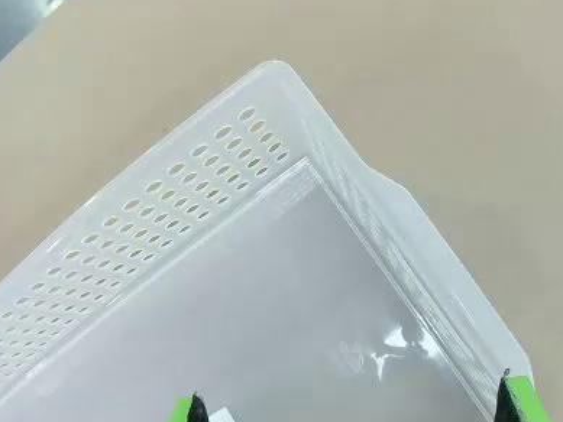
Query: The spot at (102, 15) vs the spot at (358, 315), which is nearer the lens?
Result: Between the spot at (102, 15) and the spot at (358, 315), the one closer to the camera is the spot at (358, 315).
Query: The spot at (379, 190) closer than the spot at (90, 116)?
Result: Yes.
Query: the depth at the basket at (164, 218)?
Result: The basket at (164, 218) is at a depth of 23.3 cm.
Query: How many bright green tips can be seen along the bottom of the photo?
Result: Two green tips.
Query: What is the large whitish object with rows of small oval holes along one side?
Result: It is a plastic basket or tray with a perforated side.
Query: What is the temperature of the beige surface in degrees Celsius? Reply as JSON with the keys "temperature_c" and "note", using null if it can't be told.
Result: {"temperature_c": null, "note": "The surface's temperature can't be told from a photo."}
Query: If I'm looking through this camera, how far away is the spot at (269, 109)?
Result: Measured from the camera, the spot at (269, 109) is 20.6 cm away.
